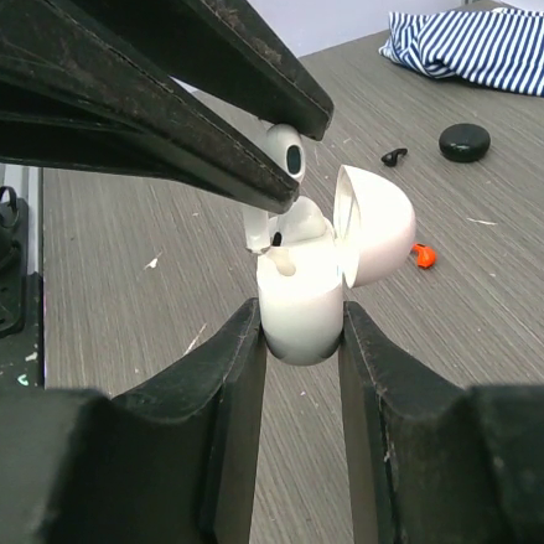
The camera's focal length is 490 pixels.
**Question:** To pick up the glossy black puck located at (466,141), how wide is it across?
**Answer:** My estimate is 4.8 cm.

